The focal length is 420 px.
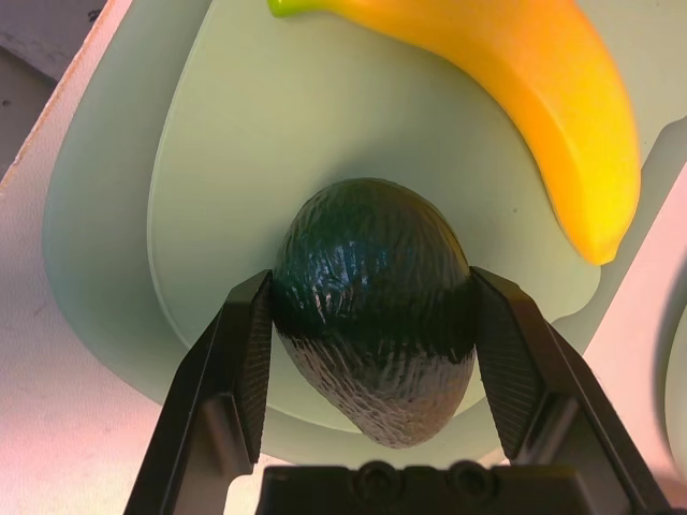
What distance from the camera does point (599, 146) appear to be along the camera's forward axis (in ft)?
0.513

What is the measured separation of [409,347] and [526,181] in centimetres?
10.3

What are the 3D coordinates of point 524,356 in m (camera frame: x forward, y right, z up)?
(0.091, 0.040, -0.021)

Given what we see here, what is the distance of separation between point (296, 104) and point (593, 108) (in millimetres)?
106

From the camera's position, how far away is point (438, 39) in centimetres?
14.2

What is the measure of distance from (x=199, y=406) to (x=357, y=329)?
43 millimetres

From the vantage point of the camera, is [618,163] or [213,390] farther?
[618,163]

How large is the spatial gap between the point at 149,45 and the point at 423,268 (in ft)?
0.338

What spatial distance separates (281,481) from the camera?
0.061 metres

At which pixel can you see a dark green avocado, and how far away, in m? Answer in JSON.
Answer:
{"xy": [369, 323], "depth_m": 0.107}

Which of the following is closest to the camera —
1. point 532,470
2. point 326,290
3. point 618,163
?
point 532,470

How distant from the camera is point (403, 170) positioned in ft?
0.515

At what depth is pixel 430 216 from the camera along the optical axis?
0.391ft

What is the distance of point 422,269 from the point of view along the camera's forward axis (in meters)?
0.109

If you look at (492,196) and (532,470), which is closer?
(532,470)

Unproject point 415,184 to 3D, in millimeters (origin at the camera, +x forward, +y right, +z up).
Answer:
(160, 30, 28)

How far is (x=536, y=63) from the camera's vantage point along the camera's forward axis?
0.144m

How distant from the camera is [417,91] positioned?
15.2cm
